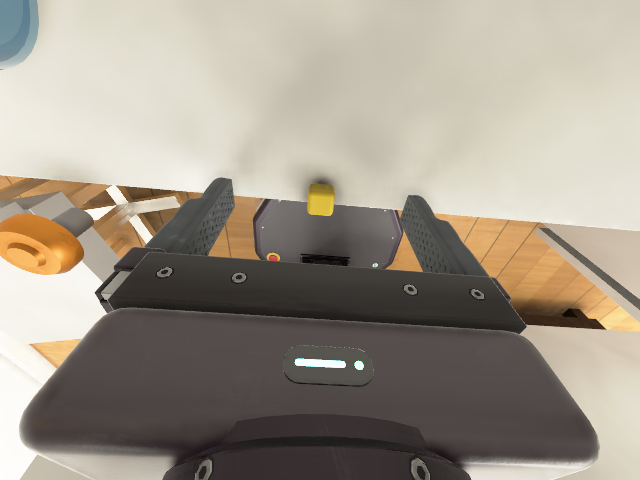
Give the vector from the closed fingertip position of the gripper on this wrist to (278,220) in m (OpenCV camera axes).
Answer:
(-0.134, -0.037, 0.637)

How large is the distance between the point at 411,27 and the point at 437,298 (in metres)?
0.13

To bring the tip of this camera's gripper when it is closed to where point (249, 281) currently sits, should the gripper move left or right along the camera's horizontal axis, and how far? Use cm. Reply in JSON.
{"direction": "left", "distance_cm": 2.0}

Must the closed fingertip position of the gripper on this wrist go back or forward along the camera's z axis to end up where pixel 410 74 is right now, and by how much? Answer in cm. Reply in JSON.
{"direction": "back", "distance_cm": 2.7}

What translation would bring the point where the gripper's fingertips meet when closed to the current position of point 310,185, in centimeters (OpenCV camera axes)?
(-0.7, -1.2, 0.9)

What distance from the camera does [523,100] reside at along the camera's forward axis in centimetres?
14.3

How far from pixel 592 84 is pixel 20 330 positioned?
1288 millimetres

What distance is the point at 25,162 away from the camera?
165 millimetres

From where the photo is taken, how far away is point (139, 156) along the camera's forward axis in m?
0.16

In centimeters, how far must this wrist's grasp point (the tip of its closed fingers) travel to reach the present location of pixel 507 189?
13.5

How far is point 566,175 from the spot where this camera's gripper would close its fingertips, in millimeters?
170

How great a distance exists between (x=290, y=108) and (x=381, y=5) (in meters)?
0.06

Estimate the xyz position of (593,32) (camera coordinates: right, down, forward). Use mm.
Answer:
(137, -104, 124)

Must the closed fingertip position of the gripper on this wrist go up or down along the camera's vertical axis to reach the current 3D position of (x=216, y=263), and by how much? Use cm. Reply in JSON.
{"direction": "down", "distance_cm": 3.3}

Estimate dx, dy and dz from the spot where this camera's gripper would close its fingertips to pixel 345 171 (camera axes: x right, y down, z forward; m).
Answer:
(0.017, -0.021, 0.007)

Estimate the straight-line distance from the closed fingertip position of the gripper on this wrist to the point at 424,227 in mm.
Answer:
66

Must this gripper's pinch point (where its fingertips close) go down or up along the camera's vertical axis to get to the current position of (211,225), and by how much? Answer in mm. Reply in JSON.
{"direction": "down", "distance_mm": 18}

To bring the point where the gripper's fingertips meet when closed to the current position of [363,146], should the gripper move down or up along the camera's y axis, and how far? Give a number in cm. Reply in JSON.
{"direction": "up", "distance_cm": 3.4}

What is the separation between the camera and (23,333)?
2.522 ft

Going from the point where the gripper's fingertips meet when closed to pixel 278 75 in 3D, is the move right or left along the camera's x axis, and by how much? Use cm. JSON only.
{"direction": "left", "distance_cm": 2.3}
